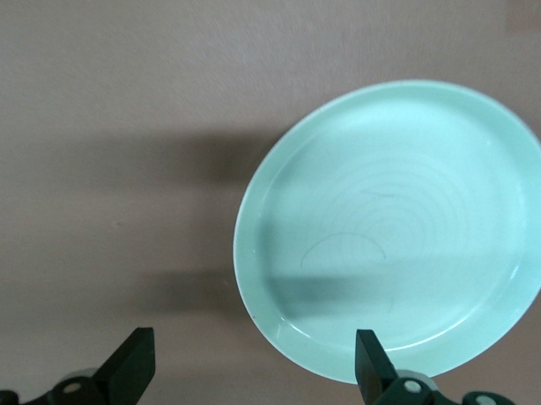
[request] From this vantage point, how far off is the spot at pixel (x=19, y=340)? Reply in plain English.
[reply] The distance between the lens and the spot at pixel (x=19, y=340) is 22.5 centimeters.
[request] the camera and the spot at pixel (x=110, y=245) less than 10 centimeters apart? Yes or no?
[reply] No.
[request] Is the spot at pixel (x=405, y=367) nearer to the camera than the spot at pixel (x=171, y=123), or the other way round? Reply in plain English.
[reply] Between the spot at pixel (x=171, y=123) and the spot at pixel (x=405, y=367), the lens is nearest to the spot at pixel (x=171, y=123).
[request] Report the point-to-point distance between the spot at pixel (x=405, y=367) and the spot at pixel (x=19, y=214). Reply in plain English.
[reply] The distance from the spot at pixel (x=405, y=367) to the spot at pixel (x=19, y=214) is 26.3 centimeters.
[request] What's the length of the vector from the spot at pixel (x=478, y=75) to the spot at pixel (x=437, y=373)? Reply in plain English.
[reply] The spot at pixel (x=478, y=75) and the spot at pixel (x=437, y=373) are 19.0 centimeters apart.
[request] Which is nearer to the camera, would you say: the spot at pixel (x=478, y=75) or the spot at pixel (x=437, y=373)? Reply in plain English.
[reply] In the depth comparison of the spot at pixel (x=478, y=75) and the spot at pixel (x=437, y=373), the closer one is the spot at pixel (x=478, y=75).
